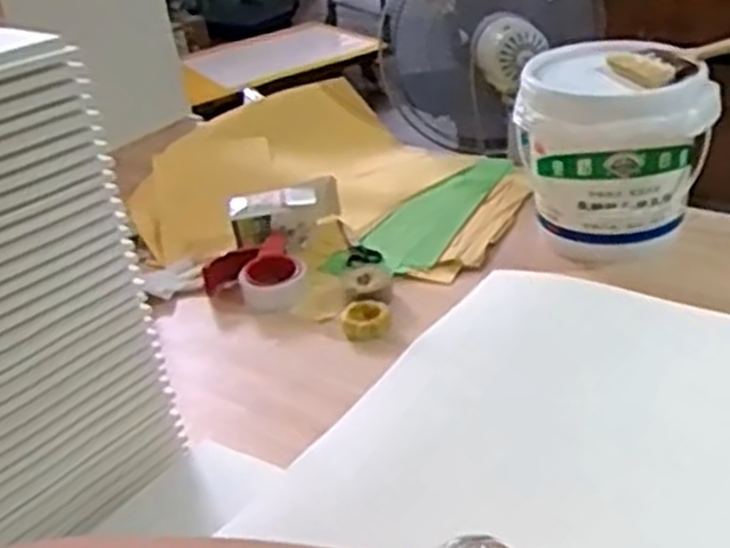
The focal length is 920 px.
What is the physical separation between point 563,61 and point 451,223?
0.29 metres

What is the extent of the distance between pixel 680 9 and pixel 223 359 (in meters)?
1.81

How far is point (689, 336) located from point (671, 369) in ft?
0.06

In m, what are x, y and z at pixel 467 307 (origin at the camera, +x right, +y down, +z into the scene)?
(0.054, 0.018, 0.480)

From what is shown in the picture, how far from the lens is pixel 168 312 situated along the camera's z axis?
4.278 feet

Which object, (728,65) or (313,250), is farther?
(728,65)

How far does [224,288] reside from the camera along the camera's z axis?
133.4 centimetres

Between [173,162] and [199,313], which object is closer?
[199,313]

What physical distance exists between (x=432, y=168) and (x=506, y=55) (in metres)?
0.22

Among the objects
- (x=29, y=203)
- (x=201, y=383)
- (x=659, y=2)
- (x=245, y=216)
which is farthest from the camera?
(x=659, y=2)

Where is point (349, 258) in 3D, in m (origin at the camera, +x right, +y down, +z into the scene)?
(-0.024, -0.023, 1.359)

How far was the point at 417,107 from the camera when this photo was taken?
262.5 cm

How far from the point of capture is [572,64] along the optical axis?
4.200ft

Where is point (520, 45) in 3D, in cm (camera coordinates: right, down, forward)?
(25.5, -37.6, 151.0)

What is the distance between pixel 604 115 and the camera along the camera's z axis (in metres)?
1.18

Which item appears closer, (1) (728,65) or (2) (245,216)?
(2) (245,216)

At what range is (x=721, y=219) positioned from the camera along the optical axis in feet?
4.56

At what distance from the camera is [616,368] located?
46.2 centimetres

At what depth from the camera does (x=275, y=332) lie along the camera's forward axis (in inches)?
48.99

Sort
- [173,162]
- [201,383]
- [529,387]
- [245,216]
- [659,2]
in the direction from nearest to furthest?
[529,387] → [201,383] → [245,216] → [173,162] → [659,2]

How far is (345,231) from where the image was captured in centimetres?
144.3

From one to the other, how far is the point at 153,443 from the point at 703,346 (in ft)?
2.12

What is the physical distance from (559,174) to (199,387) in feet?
1.84
